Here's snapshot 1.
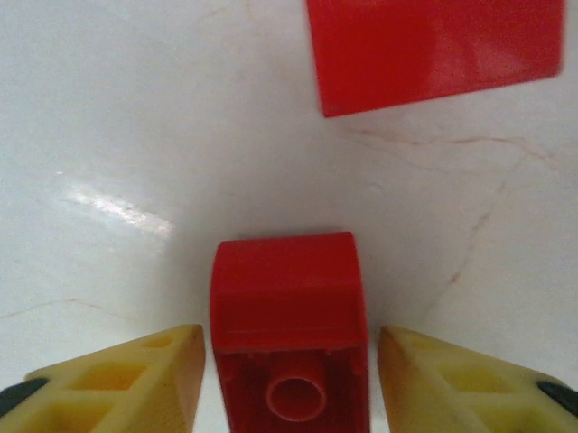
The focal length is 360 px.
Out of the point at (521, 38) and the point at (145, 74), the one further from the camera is the point at (145, 74).
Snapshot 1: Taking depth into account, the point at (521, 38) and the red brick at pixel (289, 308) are 57 millimeters apart.
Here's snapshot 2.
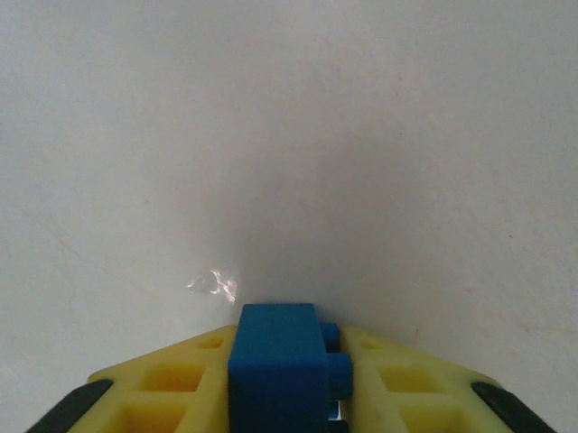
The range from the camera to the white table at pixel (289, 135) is 93 millimeters.
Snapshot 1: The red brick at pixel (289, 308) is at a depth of 72 millimeters.
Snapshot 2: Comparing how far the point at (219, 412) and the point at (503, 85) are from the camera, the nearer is the point at (219, 412).
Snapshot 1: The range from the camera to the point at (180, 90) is 79 millimeters.
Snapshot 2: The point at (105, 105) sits 103 millimeters from the camera.
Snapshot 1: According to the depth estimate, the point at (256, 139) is 81 millimeters from the camera.
